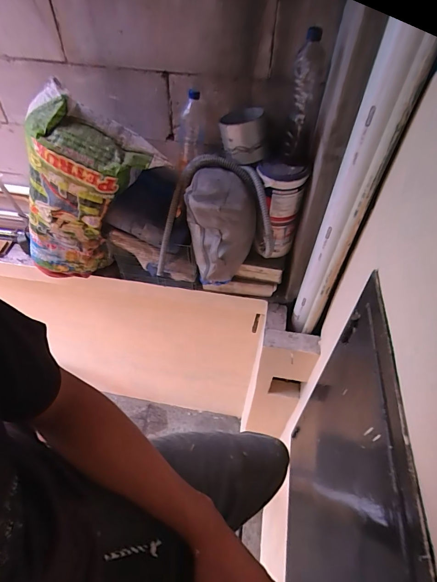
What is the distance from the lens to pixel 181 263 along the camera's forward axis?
49.49 inches

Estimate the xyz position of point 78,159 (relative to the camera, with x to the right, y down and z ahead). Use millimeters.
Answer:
(-362, -340, 861)

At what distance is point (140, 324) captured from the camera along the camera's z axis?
1.815 m

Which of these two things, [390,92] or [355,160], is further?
[355,160]

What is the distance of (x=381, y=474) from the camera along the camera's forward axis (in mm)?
2099

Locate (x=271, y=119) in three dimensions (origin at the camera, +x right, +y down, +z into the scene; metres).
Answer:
(0.147, -0.472, 0.920)

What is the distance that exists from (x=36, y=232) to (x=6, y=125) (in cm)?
41.5

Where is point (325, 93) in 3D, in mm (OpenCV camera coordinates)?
(294, -543, 916)

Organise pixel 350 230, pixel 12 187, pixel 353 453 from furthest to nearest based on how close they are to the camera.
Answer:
pixel 353 453 → pixel 12 187 → pixel 350 230

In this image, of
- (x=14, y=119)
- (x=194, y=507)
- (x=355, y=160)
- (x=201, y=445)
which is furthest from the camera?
(x=14, y=119)

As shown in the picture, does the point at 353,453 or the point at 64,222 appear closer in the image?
the point at 64,222

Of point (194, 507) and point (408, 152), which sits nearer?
point (194, 507)

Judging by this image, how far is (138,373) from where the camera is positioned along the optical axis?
2174 mm

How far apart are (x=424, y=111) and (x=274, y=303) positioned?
2.626 ft

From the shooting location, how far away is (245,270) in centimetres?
124.4

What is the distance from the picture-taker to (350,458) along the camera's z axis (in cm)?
224.4

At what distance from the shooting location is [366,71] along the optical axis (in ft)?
2.270

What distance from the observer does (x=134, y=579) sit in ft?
1.172

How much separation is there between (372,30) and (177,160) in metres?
0.567

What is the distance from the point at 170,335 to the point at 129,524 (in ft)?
4.927

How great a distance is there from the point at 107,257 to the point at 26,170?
1.503 feet

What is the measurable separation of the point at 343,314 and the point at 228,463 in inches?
29.99

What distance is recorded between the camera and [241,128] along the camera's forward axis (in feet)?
3.007
